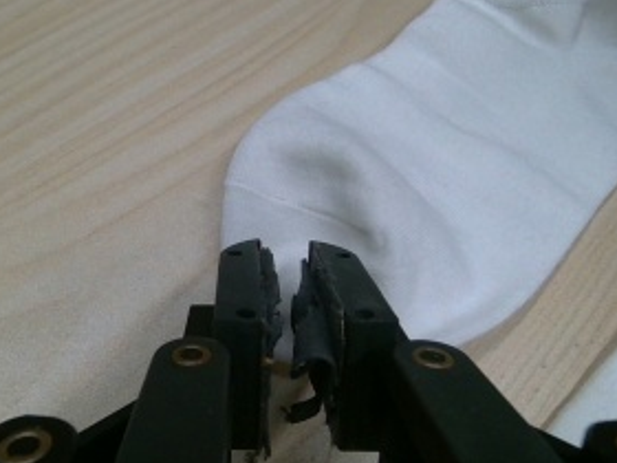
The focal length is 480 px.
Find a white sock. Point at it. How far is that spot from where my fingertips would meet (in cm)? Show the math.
Where the fingertips would meet: pixel (285, 292), depth ≈ 11.4 cm
White sock: pixel (441, 162), depth ≈ 13.0 cm
Forward = object depth − fingertip depth = 13.0 − 11.4 = 1.6 cm
Right of the fingertips ≈ 4.4 cm
Down from the fingertips ≈ -3.4 cm
Distance = √(forward² + right² + down²) = √(1.6² + 4.4² + (-3.4)²) = 5.8 cm
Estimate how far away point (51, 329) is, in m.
0.109
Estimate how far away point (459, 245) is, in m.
0.111
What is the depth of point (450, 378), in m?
0.065
